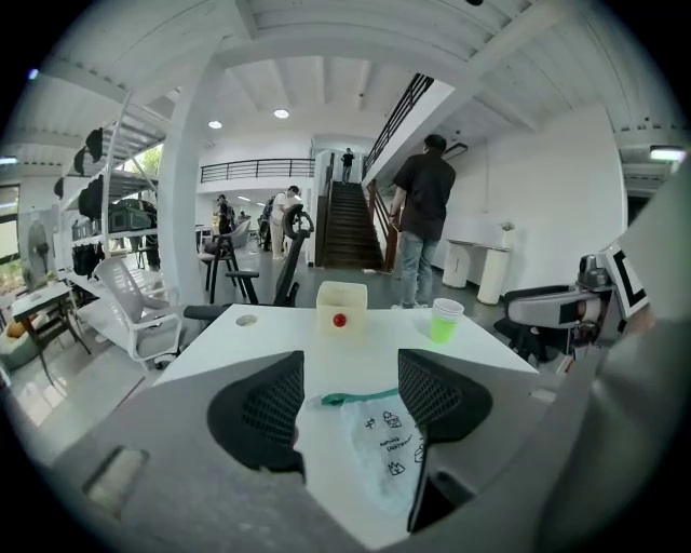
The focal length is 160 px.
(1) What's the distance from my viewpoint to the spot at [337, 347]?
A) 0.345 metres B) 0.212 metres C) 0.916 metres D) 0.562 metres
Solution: A
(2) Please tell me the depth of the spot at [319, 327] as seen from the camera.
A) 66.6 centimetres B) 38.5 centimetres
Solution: B
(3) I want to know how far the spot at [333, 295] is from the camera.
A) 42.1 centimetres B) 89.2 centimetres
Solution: A
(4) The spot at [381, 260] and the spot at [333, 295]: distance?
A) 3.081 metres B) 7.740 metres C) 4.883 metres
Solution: A
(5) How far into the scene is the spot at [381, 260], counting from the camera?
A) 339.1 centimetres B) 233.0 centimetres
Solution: A
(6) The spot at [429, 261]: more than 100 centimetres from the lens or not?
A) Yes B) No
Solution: A
